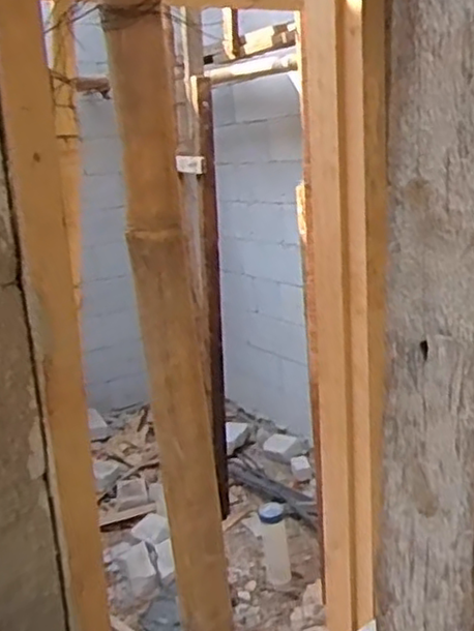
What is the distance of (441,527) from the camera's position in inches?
10.21

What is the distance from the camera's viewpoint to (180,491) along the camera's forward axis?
77.7 centimetres

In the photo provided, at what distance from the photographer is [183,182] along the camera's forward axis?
9.577ft

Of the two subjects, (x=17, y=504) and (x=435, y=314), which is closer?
(x=435, y=314)

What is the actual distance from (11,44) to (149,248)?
9.19 inches

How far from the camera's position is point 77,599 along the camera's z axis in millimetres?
765

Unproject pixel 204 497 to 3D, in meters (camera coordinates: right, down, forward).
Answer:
(-0.037, 0.204, 0.783)

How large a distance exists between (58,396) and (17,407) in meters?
0.042

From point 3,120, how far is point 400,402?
489mm

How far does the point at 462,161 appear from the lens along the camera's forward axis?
0.745 feet

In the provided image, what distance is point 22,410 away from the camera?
67.8 centimetres

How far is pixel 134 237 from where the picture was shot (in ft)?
2.335

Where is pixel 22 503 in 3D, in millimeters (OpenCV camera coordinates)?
(-220, 191, 709)

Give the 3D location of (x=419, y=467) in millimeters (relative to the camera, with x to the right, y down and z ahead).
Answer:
(69, 57, 264)

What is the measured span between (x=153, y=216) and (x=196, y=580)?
427mm

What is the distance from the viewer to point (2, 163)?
625 mm

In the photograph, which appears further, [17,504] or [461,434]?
[17,504]

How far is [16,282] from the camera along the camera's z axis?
2.166 feet

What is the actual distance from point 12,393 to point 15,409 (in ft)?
0.054

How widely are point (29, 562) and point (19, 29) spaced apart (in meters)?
0.535
